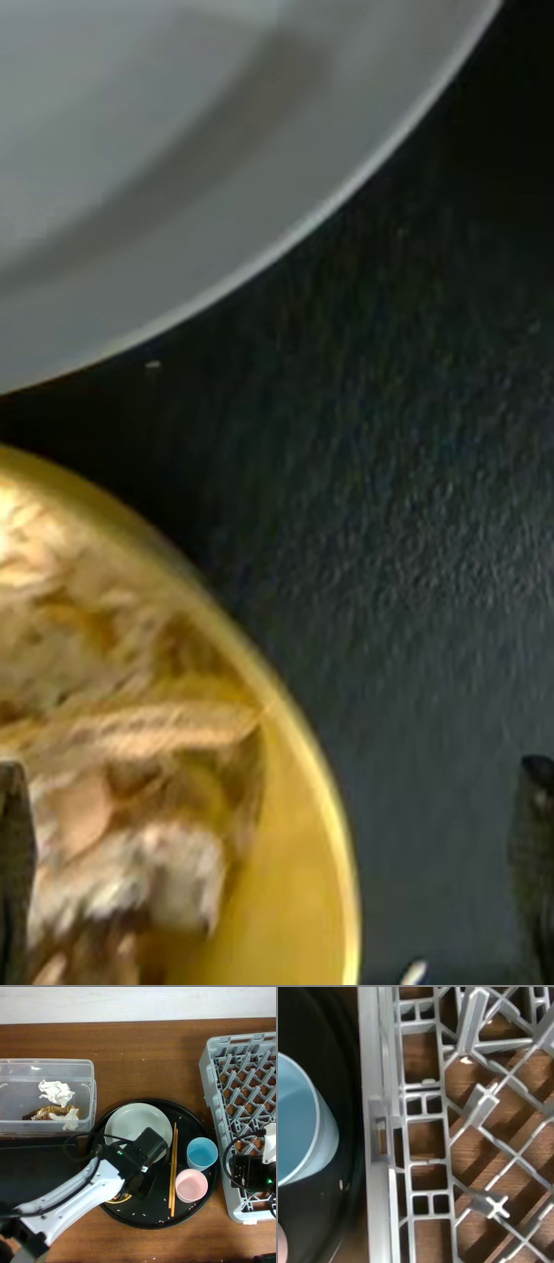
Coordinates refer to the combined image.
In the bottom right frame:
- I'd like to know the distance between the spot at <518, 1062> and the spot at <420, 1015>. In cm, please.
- 8 cm
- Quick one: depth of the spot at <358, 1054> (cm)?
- 28 cm
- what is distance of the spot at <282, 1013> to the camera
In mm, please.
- 293 mm
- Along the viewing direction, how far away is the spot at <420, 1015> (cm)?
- 28 cm
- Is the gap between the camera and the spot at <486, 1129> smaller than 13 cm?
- no
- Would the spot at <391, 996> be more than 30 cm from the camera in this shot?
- no
